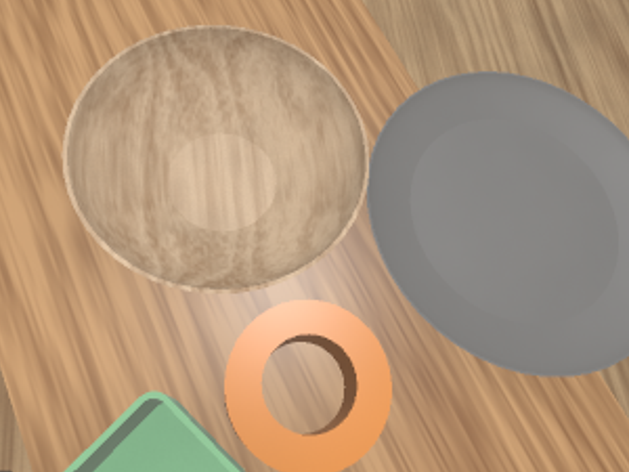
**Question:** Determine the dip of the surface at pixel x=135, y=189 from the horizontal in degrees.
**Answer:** 35 degrees.

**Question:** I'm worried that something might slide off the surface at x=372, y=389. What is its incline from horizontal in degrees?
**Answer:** 0 degrees.

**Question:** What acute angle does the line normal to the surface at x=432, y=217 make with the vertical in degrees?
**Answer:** 0 degrees.

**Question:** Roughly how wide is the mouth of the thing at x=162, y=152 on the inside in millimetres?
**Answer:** 104 millimeters.

